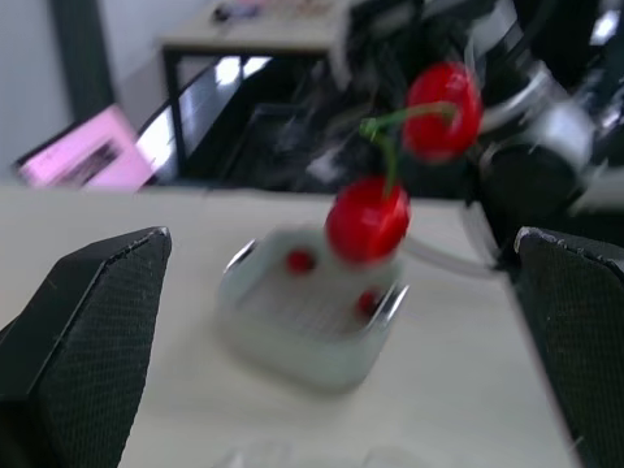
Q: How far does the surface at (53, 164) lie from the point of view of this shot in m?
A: 0.935 m
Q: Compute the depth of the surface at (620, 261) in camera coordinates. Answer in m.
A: 0.077 m
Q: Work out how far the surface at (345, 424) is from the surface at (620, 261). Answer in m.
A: 0.387 m
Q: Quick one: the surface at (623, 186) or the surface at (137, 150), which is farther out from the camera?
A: the surface at (137, 150)
